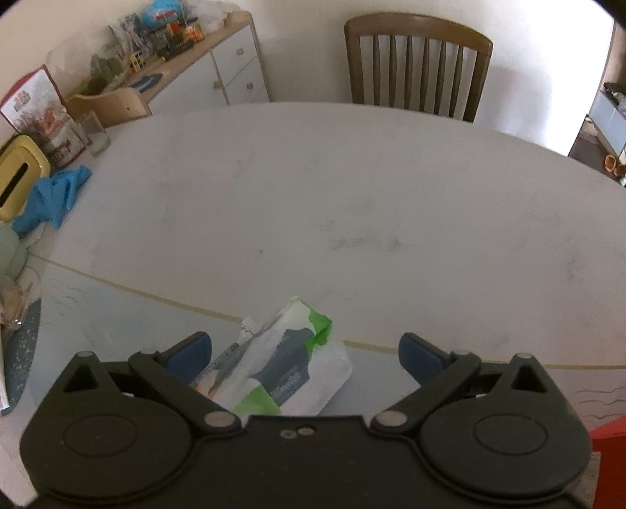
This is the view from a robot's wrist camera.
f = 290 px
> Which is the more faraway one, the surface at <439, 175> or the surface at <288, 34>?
surface at <288, 34>
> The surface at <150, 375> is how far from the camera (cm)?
7.1
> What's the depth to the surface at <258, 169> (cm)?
30.3
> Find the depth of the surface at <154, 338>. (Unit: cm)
22.2
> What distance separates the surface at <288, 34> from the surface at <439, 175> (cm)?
89.1
